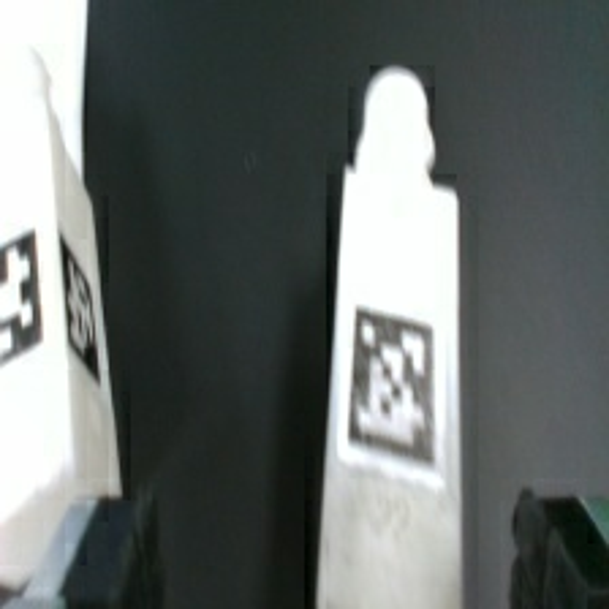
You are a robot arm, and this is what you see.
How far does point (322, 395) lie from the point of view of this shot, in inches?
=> about 5.1in
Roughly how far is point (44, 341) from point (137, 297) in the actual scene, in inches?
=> about 1.5in
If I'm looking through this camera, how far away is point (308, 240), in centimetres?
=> about 14.3cm
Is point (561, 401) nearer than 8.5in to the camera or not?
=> yes
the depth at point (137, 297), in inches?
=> about 5.4in
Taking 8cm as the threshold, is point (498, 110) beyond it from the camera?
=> yes
